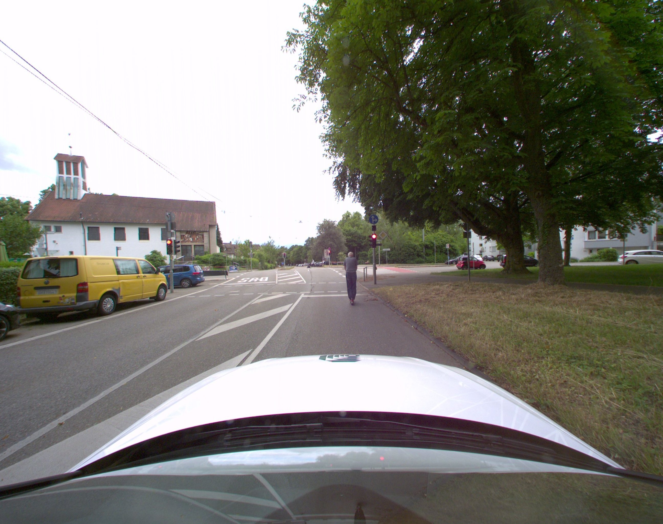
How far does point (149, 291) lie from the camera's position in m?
10.3

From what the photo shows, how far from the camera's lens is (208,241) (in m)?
48.0

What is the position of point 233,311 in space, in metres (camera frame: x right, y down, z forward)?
(-3.28, 1.62, 7.96)

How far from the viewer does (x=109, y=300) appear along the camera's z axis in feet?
26.9

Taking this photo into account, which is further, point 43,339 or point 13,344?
point 43,339

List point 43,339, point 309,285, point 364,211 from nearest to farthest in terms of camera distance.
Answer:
point 43,339, point 309,285, point 364,211

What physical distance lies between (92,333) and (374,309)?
24.1 feet

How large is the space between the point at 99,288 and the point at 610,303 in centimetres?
1343

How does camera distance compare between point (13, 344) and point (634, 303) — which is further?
point (13, 344)

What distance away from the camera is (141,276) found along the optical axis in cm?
980

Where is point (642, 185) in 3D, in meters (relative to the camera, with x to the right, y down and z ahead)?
(14.37, -3.47, 11.63)

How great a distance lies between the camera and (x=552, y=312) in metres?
4.74

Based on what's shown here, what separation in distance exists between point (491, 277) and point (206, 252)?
45301mm

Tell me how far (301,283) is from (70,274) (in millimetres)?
11108

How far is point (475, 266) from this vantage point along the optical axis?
27401 millimetres

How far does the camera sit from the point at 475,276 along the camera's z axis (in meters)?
15.8

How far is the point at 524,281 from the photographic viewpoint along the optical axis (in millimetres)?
11920

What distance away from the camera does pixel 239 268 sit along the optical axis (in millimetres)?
45825

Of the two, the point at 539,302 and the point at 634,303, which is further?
the point at 539,302

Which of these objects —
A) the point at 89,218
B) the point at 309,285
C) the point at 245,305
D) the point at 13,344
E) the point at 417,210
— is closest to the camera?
the point at 13,344

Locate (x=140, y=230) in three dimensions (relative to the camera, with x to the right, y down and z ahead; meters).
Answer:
(-34.19, -5.21, 43.43)

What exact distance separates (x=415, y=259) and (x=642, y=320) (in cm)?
4272

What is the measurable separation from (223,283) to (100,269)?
11278mm
